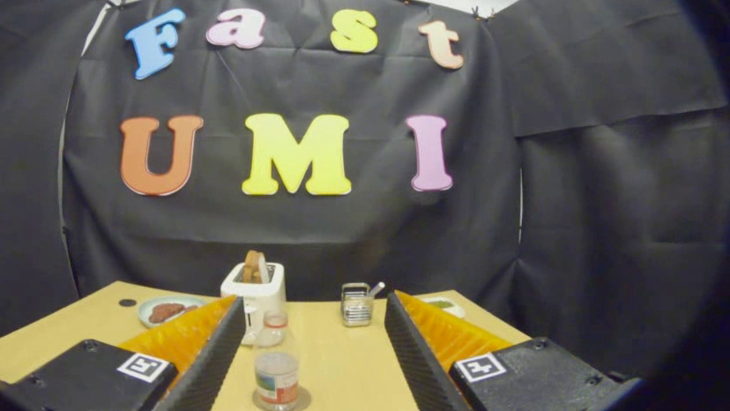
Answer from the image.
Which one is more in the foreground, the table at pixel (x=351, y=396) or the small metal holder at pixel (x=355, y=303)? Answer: the table
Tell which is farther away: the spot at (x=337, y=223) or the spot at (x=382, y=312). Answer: the spot at (x=337, y=223)
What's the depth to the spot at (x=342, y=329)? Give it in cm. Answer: 62.3 centimetres
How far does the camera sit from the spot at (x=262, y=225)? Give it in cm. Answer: 84.1 centimetres
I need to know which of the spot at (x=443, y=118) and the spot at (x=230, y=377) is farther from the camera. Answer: the spot at (x=443, y=118)
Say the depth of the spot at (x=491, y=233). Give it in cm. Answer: 104.8 centimetres
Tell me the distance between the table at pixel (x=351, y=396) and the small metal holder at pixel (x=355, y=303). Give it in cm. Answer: 29.9 centimetres
